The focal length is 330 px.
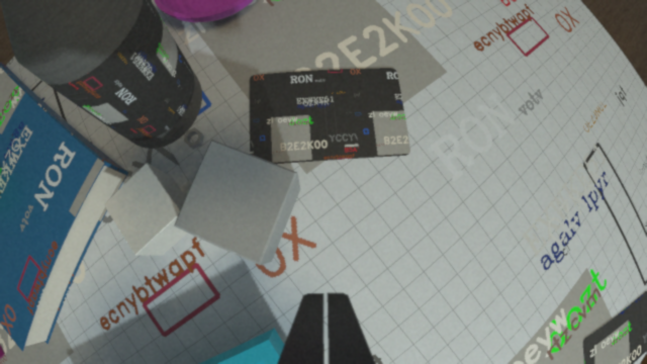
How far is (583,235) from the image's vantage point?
0.557 ft

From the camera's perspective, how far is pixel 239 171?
0.130m

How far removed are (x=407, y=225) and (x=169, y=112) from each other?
0.436 ft

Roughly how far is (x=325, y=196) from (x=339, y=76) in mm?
69

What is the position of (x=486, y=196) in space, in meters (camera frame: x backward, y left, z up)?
(-0.172, -0.092, -0.008)

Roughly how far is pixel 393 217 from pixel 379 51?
0.098 meters

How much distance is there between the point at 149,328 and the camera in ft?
0.496

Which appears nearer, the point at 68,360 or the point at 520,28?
the point at 68,360

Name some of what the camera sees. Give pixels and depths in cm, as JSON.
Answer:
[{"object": "card", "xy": [327, 116], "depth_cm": 17.7}, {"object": "cube", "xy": [147, 211], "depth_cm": 13.4}, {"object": "nut", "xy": [190, 134], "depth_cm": 17.1}, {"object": "block", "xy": [240, 203], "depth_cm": 12.8}, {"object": "bottle", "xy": [109, 63], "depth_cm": 9.6}]

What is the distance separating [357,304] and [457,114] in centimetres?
12.1

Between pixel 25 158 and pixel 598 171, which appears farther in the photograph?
pixel 598 171

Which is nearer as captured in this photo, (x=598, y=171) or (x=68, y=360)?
(x=68, y=360)

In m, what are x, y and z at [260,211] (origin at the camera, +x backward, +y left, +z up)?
(-0.127, 0.024, -0.012)

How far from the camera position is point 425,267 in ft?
0.537

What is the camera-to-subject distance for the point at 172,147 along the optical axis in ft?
0.563

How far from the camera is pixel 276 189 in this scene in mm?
129

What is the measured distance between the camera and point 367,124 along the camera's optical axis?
177mm

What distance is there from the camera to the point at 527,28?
20.0cm
